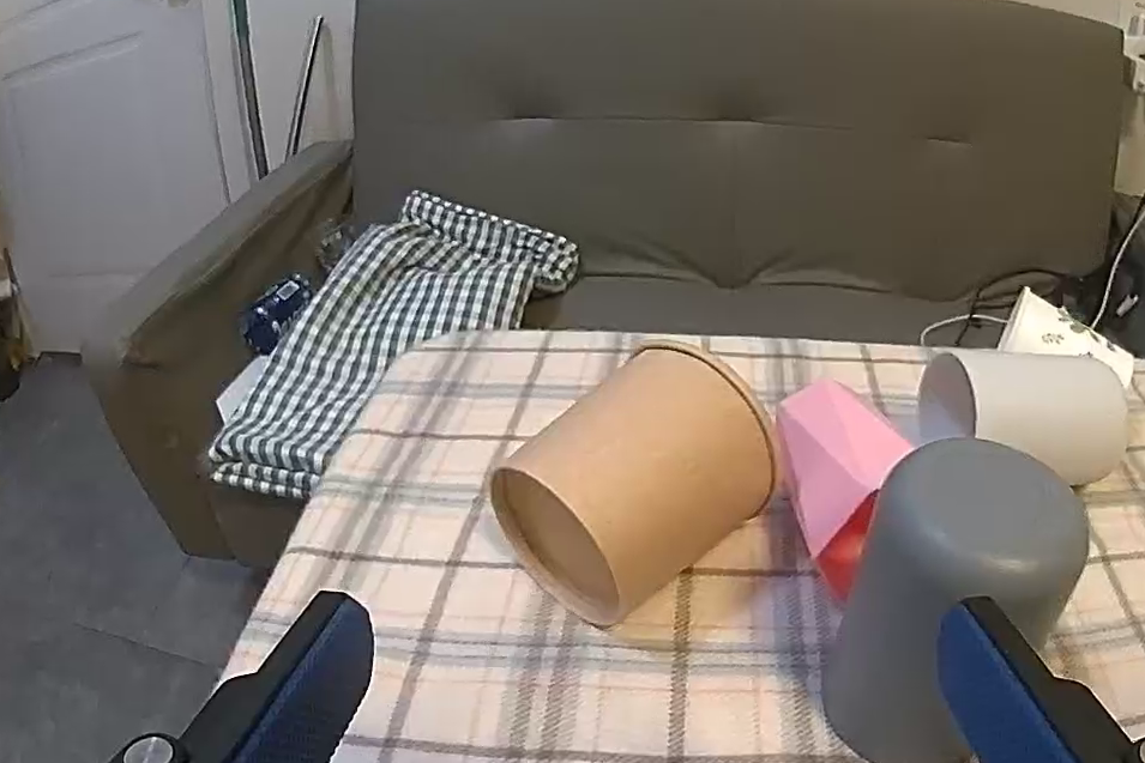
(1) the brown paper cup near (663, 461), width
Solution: Around 7.5 centimetres.
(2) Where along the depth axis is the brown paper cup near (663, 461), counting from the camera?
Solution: Around 26.3 centimetres.
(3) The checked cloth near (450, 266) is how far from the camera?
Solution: Around 92.3 centimetres.
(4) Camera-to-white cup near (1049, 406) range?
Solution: Around 31.7 centimetres.
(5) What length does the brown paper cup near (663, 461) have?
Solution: Around 11.9 centimetres.
